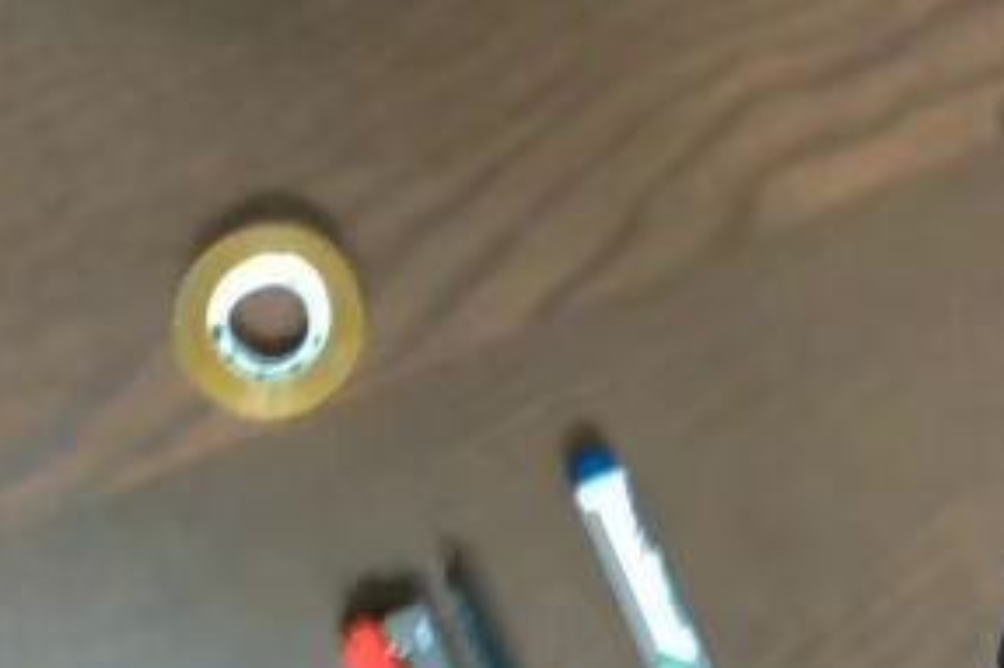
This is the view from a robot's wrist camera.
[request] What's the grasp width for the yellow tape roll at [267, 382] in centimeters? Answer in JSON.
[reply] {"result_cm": 5.6}
